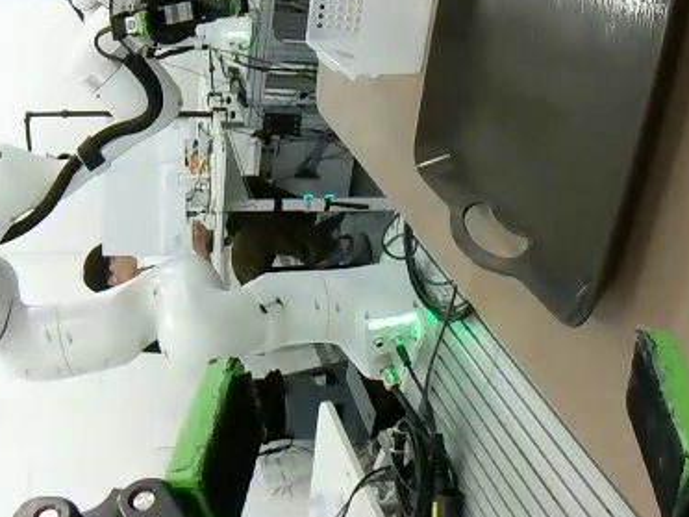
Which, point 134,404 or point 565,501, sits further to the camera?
point 134,404

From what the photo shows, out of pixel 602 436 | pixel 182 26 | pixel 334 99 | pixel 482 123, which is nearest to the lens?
pixel 602 436

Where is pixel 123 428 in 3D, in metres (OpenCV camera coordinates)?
(-1.017, 0.778, 2.903)

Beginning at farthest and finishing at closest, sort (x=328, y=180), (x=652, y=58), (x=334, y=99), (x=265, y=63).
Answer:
(x=328, y=180) > (x=265, y=63) > (x=334, y=99) > (x=652, y=58)

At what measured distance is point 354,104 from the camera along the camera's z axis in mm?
867

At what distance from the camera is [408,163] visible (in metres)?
0.703

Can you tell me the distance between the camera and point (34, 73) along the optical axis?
354.6 centimetres

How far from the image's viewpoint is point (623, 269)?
1.274 ft

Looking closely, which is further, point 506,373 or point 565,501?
point 506,373

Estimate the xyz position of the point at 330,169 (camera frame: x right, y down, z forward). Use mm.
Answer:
(-80, -486, 3681)

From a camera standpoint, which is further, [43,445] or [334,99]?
[43,445]

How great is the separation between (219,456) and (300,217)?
3222 millimetres

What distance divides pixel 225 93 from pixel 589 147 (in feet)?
8.982

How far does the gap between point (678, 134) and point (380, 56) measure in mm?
356

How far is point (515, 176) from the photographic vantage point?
0.497 metres

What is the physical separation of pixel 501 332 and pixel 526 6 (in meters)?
0.258

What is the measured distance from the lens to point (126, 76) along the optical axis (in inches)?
30.61

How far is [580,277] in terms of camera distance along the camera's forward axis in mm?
429

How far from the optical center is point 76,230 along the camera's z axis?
3.906m

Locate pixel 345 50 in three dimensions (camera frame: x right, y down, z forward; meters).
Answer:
(-0.002, -0.238, 0.750)

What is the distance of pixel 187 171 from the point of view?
2929 mm

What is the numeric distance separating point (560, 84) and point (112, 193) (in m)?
2.672

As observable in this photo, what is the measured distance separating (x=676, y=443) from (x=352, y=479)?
1199 mm
